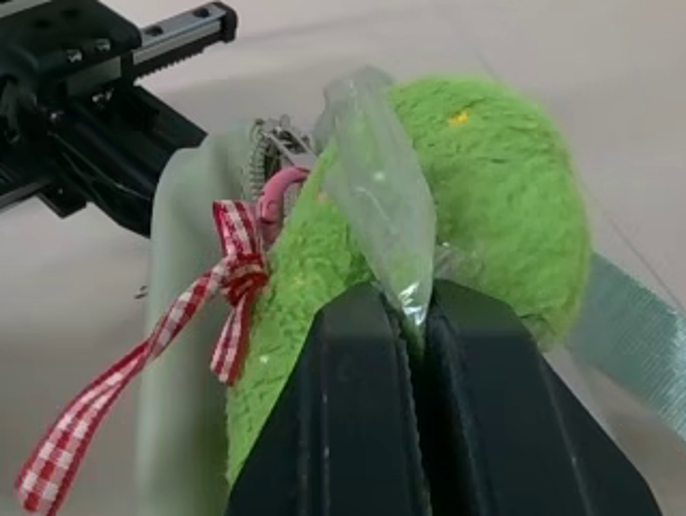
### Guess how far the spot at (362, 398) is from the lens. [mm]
71 mm

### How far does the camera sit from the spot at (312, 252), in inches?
4.6 in

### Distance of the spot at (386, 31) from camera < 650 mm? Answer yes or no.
yes

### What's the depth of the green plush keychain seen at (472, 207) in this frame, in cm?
10.9 cm

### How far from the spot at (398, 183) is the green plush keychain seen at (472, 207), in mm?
12 mm

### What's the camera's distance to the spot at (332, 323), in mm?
84 mm

